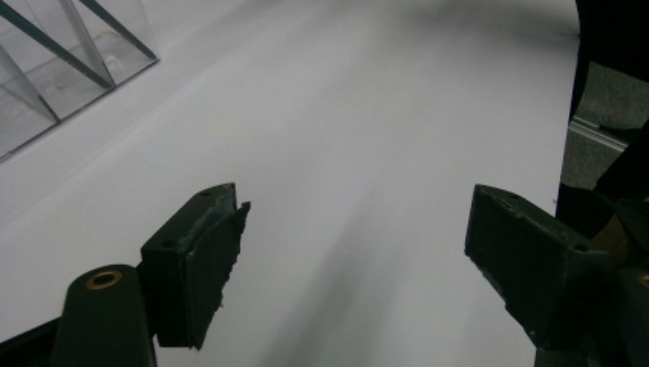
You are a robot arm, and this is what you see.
Find the distance between the holder at 46,84 and the camera. Report lengths in mm.
Seen from the camera, the holder at 46,84 lies at a depth of 193 millimetres.
Which sits in front relative to the camera, point 296,239 or point 530,81?
In the comparison between point 296,239 and point 530,81, the closer to the camera is point 296,239.
depth of point 507,288
Report lengths in mm.
The depth of point 507,288 is 80 millimetres.
Quick one: depth of point 444,326 (mm)?
From the lens, point 444,326 is about 170 millimetres away.
